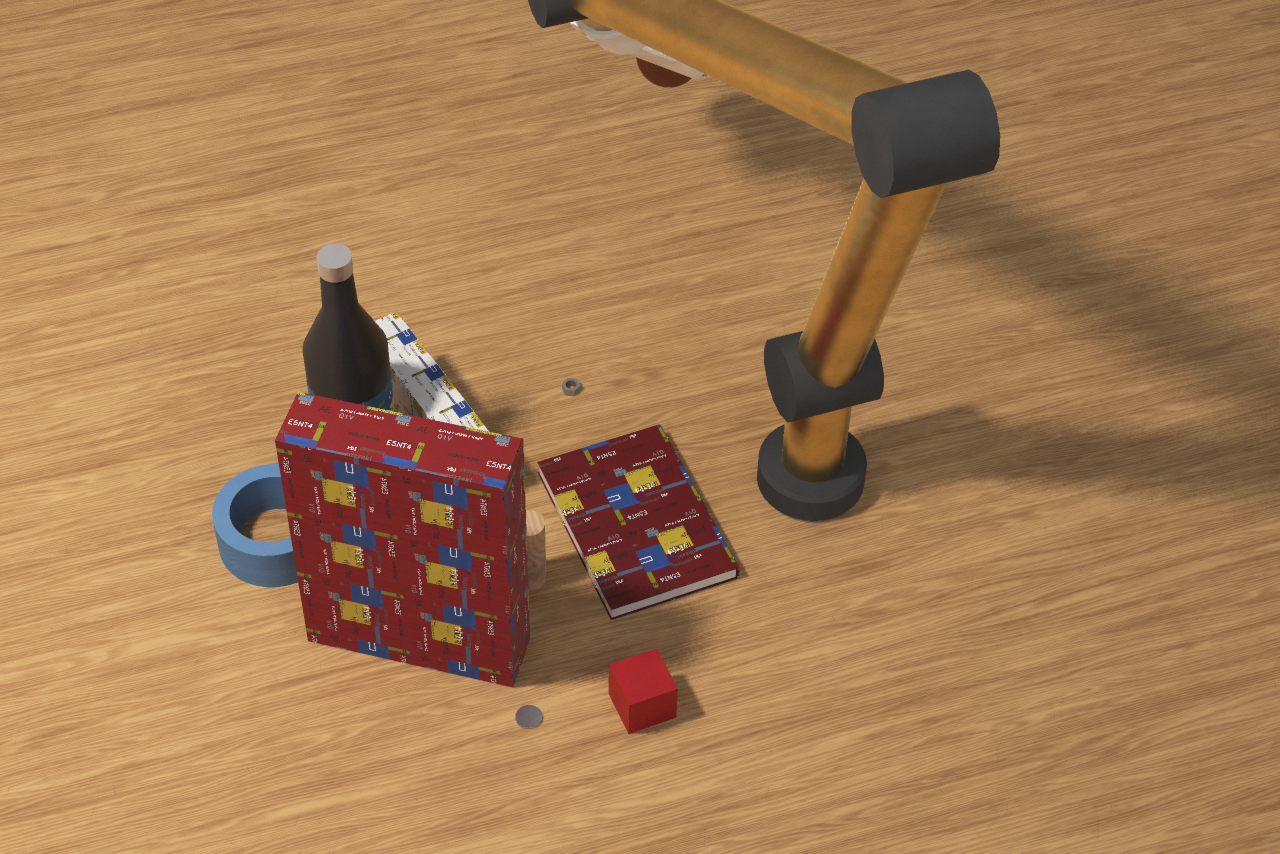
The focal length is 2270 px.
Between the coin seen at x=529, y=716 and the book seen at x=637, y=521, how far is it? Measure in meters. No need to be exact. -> Roughly 0.2 metres in a straight line.
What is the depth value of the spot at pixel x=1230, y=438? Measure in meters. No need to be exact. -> Maybe 2.2 metres.
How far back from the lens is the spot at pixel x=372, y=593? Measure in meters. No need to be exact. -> About 2.0 metres.
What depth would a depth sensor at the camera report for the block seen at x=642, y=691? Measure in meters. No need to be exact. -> The depth is 2.0 metres.
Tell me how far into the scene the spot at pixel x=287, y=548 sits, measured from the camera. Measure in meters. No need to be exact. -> Approximately 2.1 metres.
